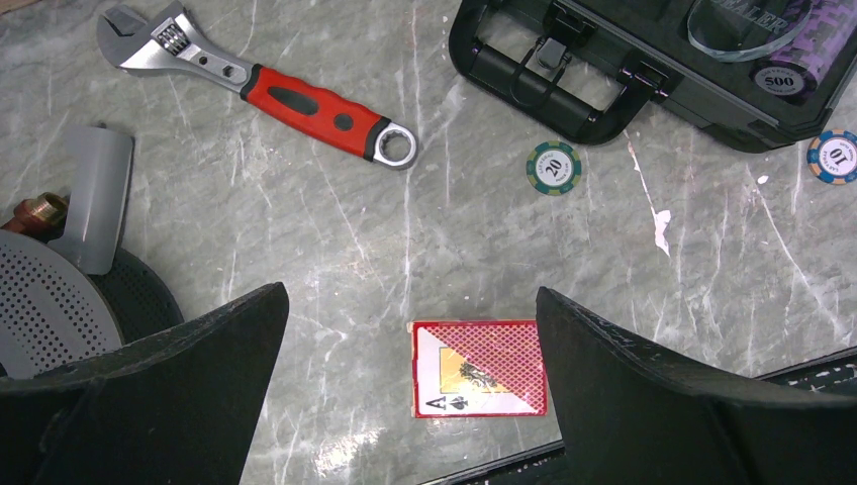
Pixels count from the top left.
the red-handled wrench left/right of gripper:
left
the red-handled wrench depth:
12 inches
